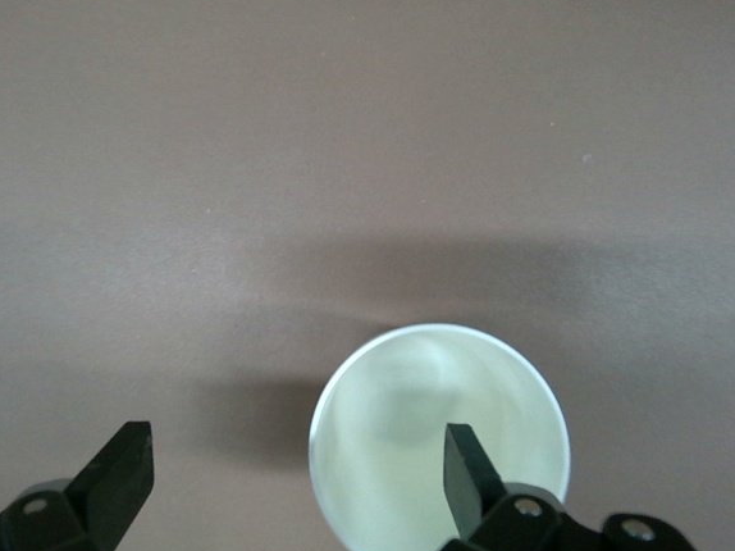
In the wrist camera view, aligning the jaws with the cup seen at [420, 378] takes a move of five centimetres to the right and zero centimetres up.
Only counting the approach direction, the cup is forward of the fingertip plane by six centimetres.
